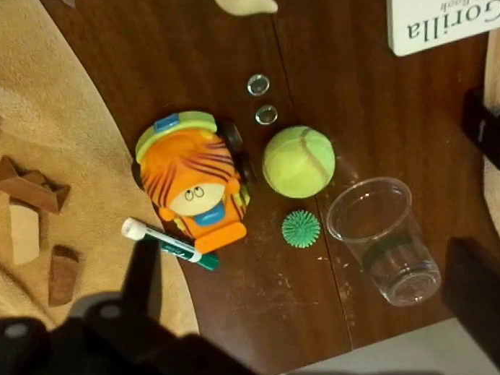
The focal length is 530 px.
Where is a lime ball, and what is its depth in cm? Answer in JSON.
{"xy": [297, 162], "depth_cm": 43.9}
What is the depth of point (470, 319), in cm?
14.4
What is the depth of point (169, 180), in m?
0.42
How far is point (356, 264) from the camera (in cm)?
62.8
